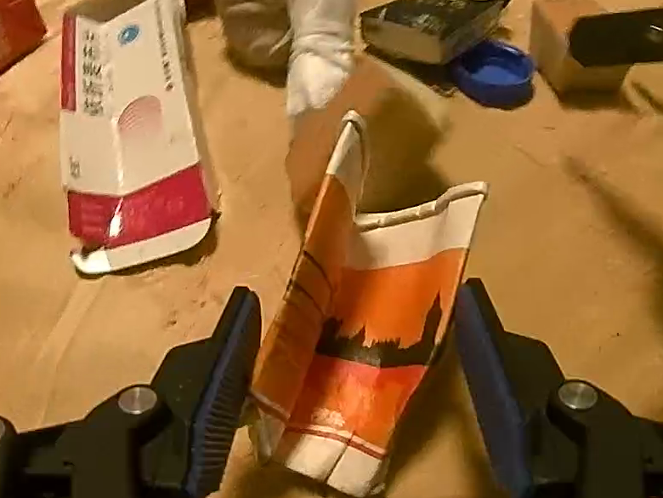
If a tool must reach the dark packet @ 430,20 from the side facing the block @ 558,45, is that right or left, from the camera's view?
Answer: right
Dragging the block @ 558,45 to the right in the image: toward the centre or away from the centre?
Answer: away from the centre
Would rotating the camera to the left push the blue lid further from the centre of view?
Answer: yes
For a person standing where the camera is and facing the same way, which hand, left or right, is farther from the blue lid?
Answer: left
